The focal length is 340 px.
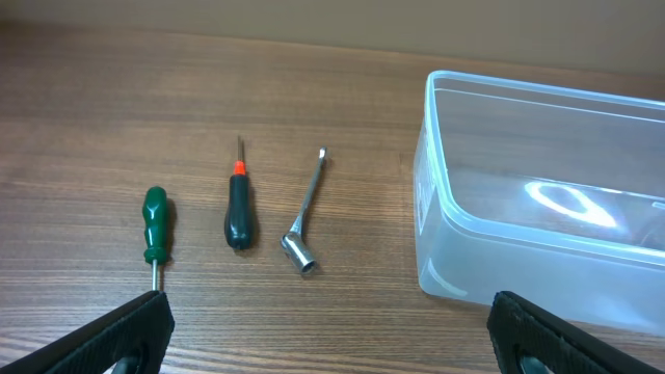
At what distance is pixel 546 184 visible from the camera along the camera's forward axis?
0.355 m

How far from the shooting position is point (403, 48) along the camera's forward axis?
0.573 m

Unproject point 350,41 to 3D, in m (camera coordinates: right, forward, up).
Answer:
(0.029, 0.567, 0.248)

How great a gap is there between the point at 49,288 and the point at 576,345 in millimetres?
299

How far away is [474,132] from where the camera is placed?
1.044ft

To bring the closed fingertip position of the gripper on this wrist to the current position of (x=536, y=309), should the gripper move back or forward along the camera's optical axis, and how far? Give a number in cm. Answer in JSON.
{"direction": "back", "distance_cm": 1.7}

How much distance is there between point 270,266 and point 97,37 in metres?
0.511

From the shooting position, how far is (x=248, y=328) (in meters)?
0.224

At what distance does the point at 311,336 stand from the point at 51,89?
43.8cm

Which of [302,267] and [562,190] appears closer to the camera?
[302,267]

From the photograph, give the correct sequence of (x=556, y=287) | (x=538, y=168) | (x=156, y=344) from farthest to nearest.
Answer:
1. (x=538, y=168)
2. (x=556, y=287)
3. (x=156, y=344)

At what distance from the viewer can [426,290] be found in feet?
0.812

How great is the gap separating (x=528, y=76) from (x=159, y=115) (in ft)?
1.820

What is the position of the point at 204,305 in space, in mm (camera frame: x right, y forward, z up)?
(-89, 232, -81)

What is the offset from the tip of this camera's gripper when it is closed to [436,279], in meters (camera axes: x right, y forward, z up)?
(0.071, 0.134, -0.029)

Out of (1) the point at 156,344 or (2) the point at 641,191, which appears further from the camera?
(2) the point at 641,191

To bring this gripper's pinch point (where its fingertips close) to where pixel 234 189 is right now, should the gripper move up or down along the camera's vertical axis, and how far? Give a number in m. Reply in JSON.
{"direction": "up", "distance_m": 0.033}

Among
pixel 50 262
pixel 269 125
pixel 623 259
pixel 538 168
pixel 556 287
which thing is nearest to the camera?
pixel 623 259

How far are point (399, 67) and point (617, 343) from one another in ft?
1.418

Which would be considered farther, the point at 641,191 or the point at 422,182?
the point at 641,191

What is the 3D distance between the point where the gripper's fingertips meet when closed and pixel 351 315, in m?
0.153

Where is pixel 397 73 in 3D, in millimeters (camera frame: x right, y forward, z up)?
(98, 516, 176)

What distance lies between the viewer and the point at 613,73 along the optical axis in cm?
58.9

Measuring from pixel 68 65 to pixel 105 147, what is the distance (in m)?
0.210

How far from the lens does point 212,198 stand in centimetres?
30.4

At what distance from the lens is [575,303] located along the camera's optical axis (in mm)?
220

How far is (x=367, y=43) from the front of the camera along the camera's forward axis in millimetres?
569
